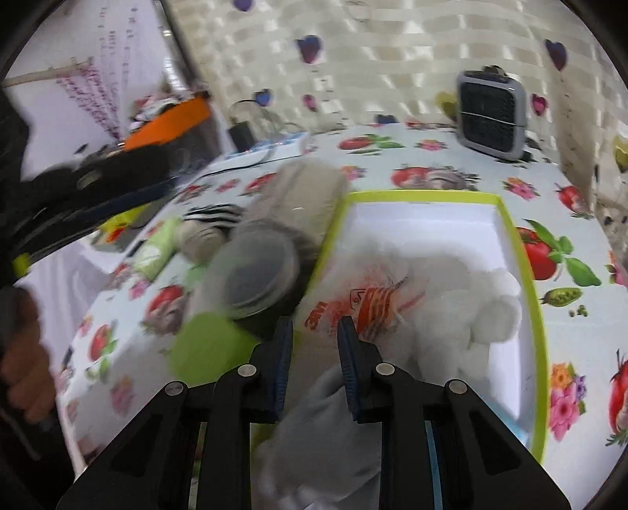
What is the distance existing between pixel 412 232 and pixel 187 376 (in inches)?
8.25

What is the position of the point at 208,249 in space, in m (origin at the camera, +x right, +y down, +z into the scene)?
(-0.111, -0.014, 0.241)

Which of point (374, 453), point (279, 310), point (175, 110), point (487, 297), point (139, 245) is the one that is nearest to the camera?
point (374, 453)

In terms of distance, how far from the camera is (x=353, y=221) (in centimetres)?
23.2

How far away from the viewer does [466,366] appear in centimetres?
8.7

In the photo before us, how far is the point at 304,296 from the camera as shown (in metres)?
0.157

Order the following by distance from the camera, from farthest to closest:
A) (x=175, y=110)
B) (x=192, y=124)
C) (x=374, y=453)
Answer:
(x=192, y=124) > (x=175, y=110) > (x=374, y=453)

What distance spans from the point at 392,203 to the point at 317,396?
0.184m

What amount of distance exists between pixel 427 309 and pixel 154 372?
0.806ft

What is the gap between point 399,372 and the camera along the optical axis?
0.239 feet

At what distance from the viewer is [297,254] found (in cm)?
16.2

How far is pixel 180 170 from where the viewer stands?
0.575 metres

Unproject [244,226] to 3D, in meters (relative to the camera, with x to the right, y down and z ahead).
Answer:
(-0.055, -0.029, 0.188)

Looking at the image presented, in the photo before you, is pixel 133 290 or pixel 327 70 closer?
pixel 133 290

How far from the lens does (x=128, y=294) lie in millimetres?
299

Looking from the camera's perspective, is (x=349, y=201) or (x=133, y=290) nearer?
(x=349, y=201)

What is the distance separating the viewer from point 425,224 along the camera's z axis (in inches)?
8.29

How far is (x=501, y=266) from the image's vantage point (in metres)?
0.155

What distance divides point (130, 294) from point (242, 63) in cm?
54.0

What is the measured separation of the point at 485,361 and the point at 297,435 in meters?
0.093

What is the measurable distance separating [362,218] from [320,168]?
65mm

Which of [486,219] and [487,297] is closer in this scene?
[487,297]

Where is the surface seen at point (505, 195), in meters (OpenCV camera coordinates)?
(0.228, -0.080, 0.209)
